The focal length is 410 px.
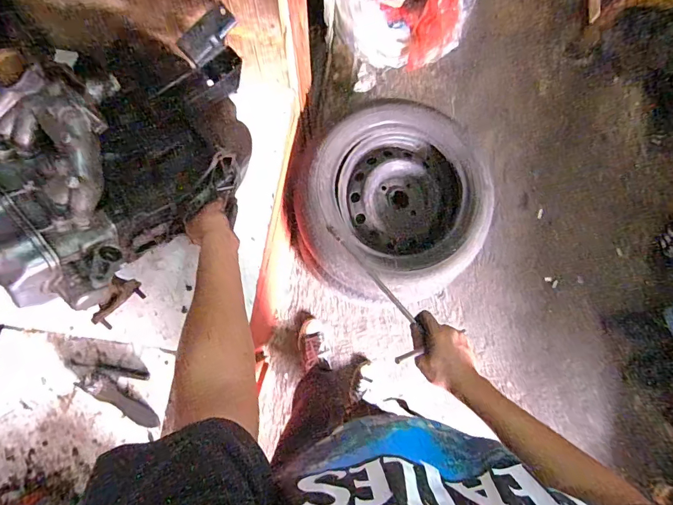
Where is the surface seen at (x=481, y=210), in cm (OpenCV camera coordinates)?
(38.8, -11.2, 109.1)

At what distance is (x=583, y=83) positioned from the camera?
1.601 meters

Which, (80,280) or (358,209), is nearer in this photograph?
(80,280)

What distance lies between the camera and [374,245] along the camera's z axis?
3.669ft

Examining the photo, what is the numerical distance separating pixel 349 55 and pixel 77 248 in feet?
4.449

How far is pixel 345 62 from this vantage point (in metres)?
1.622

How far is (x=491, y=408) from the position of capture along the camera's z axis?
0.584 metres

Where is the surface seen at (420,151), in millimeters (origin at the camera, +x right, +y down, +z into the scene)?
(230, -277, 1120)

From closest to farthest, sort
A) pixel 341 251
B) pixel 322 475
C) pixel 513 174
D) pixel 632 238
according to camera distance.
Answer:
1. pixel 322 475
2. pixel 341 251
3. pixel 632 238
4. pixel 513 174

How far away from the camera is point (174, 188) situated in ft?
2.328

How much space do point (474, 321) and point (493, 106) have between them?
88.4cm

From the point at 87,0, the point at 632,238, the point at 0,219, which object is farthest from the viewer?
the point at 632,238

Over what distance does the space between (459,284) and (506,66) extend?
42.47 inches

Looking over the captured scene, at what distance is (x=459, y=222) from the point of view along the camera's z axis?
1111 mm

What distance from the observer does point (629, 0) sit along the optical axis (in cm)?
156.4

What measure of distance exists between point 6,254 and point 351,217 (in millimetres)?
731

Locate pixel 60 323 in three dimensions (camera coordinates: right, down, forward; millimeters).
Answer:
(-561, 144, 827)

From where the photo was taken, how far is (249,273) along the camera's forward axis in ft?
2.869

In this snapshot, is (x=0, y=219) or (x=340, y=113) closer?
(x=0, y=219)

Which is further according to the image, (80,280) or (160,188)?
(160,188)

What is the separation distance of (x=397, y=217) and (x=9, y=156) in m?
0.841

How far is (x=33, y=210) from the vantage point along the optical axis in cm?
57.9

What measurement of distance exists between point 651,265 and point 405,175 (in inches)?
38.71
